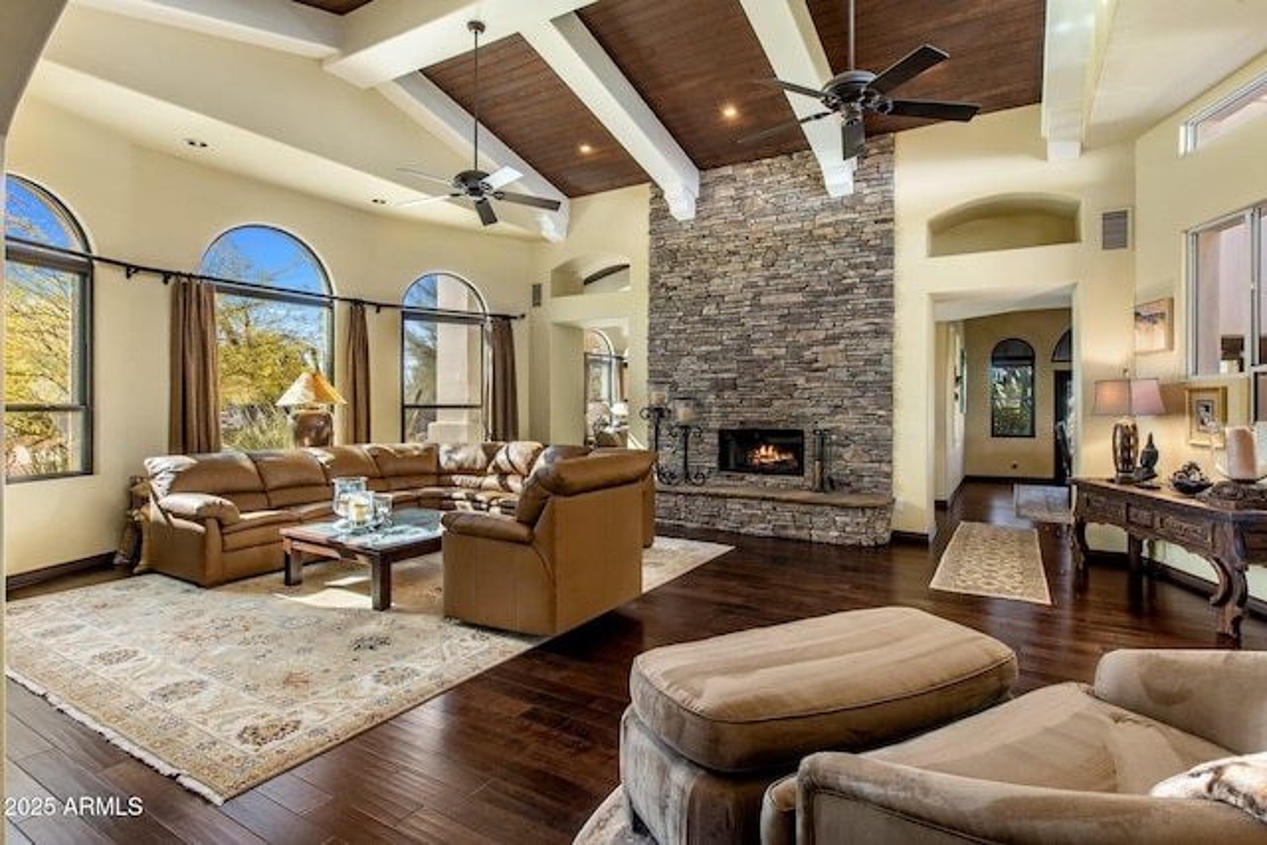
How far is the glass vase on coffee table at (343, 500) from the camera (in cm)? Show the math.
Endpoints: (348, 476), (348, 520)
True size ≈ 33.6 cm
Size in the image = 520 − 476 = 44 px
Focal length ≈ 620 px
Distance = focal length × true size ÷ size in the image = 620 × 33.6 ÷ 44 = 473.5 cm
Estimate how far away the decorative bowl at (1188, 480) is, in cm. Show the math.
Endpoints: (1183, 464), (1205, 491)
True size ≈ 23.6 cm
Size in the image = √((1205 − 1183)² + (491 − 464)²) = 35 px
Distance = focal length × true size ÷ size in the image = 620 × 23.6 ÷ 35 = 418.1 cm
